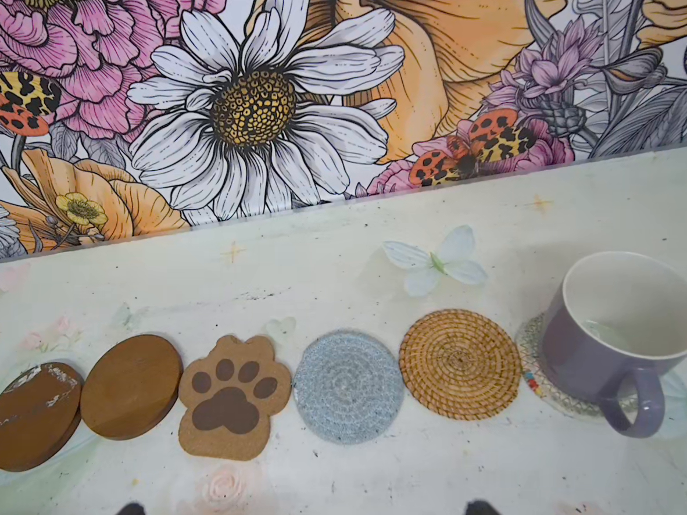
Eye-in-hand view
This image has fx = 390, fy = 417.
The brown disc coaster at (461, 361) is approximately 4.2 inches in width.
